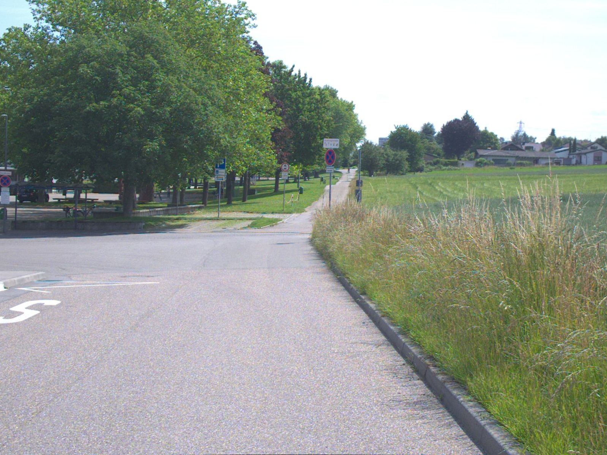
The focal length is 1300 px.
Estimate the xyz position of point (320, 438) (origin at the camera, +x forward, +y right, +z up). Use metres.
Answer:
(8.44, 0.11, -1.36)

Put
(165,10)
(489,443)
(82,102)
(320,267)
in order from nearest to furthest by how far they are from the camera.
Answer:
(489,443)
(320,267)
(82,102)
(165,10)

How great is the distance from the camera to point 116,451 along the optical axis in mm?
7872

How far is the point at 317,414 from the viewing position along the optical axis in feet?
30.8

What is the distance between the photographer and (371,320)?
16.8 meters

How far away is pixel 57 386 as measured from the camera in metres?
10.6

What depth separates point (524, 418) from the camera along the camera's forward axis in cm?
775

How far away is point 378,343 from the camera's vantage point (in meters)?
14.1

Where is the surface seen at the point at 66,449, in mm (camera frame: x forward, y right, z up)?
(7948, -1451, -1350)

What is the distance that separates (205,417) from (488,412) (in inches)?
78.6

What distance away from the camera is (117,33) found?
69.0 meters

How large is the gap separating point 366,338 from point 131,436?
22.1 feet

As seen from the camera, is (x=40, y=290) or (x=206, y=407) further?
(x=40, y=290)

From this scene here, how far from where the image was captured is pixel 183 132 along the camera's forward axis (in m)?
66.3

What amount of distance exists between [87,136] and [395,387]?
56.8 metres

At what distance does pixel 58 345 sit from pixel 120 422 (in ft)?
16.0

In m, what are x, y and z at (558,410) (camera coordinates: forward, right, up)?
(7.26, 1.42, -1.01)

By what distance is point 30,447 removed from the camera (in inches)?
314

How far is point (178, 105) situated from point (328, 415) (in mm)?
56891

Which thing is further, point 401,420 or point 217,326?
point 217,326

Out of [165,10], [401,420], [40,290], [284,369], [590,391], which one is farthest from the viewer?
[165,10]

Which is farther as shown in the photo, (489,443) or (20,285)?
(20,285)

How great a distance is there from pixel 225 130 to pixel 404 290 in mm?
51474
